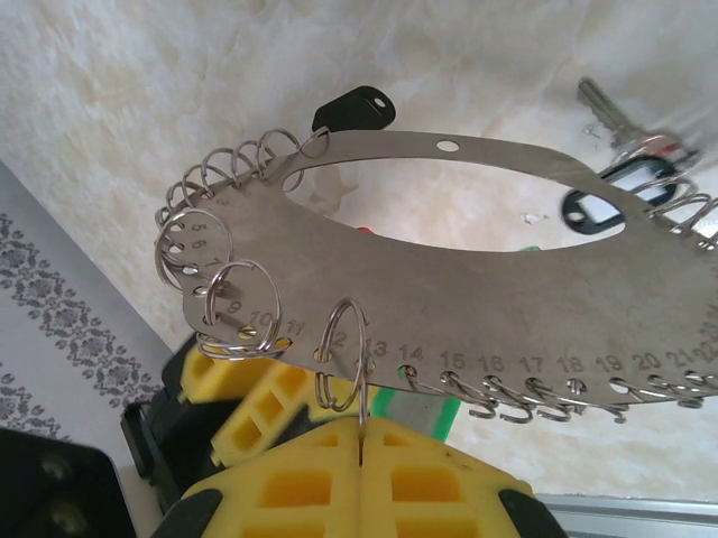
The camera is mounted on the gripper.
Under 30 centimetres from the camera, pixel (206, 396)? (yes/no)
Yes.
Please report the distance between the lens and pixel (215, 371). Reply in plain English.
About 16.0 centimetres.
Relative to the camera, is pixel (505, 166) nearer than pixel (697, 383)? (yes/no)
No.
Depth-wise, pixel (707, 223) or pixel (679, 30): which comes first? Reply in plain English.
It looks like pixel (679, 30) is nearer.
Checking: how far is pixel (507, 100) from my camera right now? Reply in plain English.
19.2 centimetres or so.
